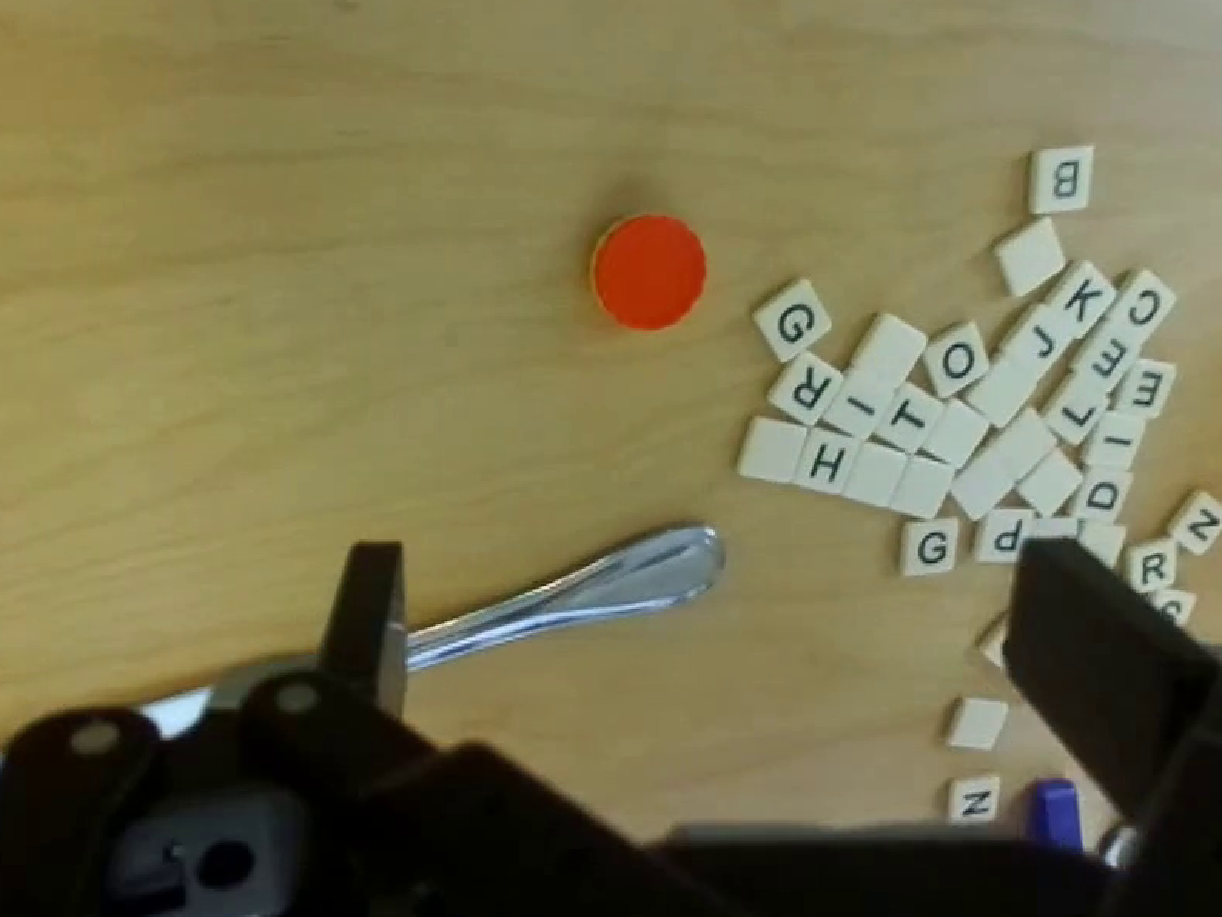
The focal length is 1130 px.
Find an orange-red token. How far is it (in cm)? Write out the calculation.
Position in the image: (649, 258)
Opposite edges: (649, 214), (649, 330)
Apparent size = 330 - 214 = 116 px
Physical size ~ 3.2 cm
Distance from the camera = focal length * physical size / apparent size = 1130 * 3.2 / 116 = 31.2 cm
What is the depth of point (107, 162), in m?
0.283
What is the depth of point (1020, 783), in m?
0.425
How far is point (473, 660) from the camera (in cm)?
35.1
